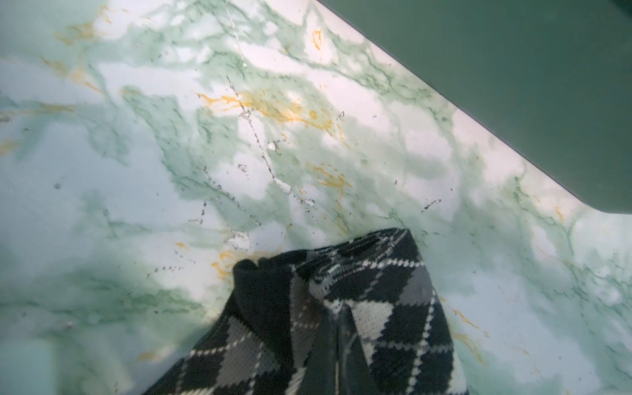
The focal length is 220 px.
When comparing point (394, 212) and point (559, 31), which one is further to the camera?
point (394, 212)

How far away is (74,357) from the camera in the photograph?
10.3 centimetres

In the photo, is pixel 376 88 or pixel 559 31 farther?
pixel 376 88

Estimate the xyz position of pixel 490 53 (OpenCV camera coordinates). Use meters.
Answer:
(0.072, -0.060, 0.101)

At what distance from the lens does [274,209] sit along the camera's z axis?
122mm

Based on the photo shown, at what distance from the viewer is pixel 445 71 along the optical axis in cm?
12.5

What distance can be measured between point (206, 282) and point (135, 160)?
0.07 meters

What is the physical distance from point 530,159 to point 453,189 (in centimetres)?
5.7

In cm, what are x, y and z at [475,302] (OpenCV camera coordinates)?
(8.5, 6.2, 13.2)

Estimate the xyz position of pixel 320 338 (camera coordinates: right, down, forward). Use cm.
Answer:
(-0.4, 4.3, 6.8)

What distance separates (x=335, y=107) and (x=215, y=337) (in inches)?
5.07

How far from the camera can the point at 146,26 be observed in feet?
0.40

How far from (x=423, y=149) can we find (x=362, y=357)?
112 mm

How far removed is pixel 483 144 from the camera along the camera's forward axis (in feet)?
0.47

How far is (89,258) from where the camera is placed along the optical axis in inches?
4.24

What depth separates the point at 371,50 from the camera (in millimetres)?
140

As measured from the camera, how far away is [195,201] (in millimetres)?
117

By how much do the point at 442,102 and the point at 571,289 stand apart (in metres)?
0.14

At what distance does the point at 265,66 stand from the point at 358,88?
0.187ft

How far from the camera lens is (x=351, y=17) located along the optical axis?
13.3 centimetres
